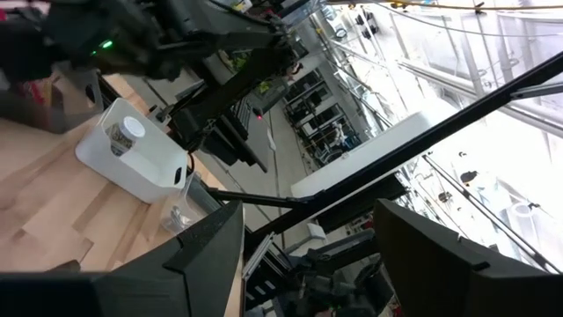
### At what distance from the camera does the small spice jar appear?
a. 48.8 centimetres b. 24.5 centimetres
a

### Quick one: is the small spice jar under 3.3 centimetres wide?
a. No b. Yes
a

